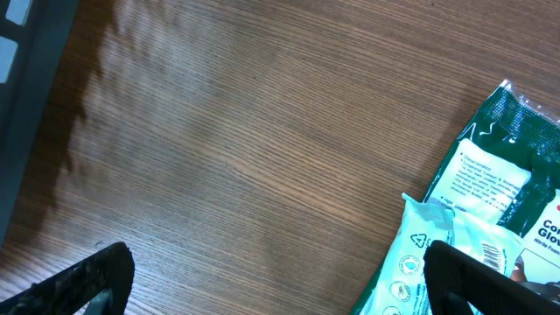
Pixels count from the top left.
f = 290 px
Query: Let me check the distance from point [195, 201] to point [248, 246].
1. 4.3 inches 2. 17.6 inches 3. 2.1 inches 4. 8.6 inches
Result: 3.
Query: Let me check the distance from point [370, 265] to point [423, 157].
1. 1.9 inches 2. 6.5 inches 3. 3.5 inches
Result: 3.
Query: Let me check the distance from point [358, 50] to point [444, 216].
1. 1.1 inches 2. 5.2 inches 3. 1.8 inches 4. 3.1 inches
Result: 2.
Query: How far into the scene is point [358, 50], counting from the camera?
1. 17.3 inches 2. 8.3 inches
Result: 2.
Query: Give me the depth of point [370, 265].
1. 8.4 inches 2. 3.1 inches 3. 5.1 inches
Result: 1.
